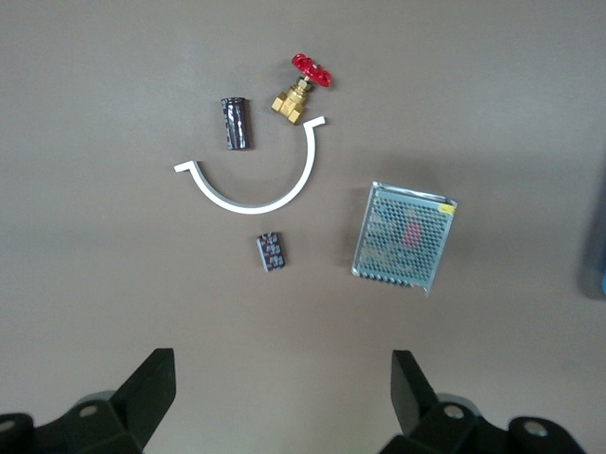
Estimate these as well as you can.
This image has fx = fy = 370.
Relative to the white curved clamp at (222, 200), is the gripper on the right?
yes
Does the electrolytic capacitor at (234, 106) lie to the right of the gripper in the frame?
no
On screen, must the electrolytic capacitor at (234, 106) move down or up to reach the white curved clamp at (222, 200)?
down
